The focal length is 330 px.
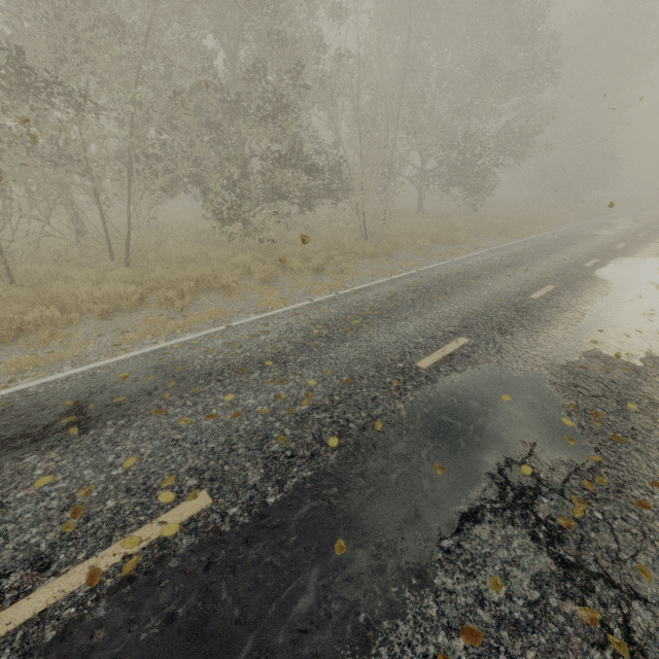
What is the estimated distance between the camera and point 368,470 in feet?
11.2

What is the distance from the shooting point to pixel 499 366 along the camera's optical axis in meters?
5.31

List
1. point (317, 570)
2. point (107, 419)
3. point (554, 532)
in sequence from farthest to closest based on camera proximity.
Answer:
point (107, 419), point (554, 532), point (317, 570)

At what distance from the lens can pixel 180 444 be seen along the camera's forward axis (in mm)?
3684

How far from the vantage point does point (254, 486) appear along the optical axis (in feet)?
10.5

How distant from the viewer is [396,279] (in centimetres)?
989

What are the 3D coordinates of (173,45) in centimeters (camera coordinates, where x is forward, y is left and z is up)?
(1147, 543, 987)

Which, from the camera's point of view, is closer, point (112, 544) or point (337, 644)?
point (337, 644)

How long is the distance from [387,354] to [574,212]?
32.2 metres

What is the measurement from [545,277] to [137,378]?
1091 centimetres

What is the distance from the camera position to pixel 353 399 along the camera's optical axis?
4457 millimetres

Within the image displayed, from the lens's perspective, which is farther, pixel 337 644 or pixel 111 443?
pixel 111 443

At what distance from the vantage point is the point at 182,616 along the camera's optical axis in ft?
7.44

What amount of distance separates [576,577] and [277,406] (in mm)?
3268

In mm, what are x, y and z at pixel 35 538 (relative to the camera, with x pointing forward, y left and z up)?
(2725, 2431, -1724)

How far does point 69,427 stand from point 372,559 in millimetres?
3743

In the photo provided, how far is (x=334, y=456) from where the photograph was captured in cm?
355

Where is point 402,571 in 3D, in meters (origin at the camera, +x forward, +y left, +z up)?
(2.56, -0.56, -1.88)

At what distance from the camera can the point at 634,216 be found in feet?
86.3

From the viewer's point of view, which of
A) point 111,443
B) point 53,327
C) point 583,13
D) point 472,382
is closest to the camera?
point 111,443

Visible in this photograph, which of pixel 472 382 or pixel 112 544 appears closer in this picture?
pixel 112 544
